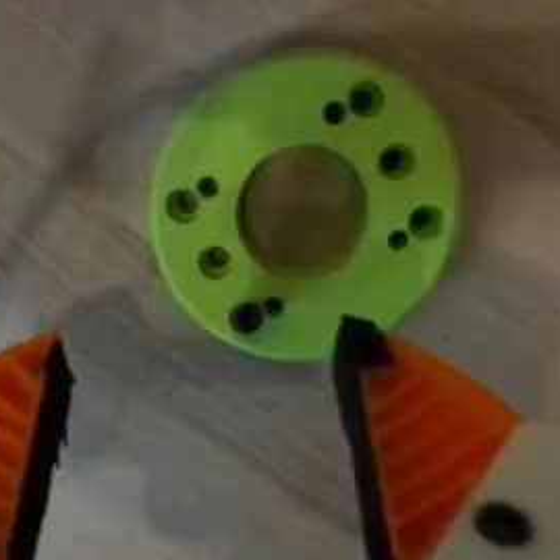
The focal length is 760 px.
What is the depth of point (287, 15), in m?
0.232
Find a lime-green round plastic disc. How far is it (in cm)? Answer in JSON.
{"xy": [322, 98], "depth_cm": 21.7}
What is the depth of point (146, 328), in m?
0.256
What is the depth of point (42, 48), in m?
0.240
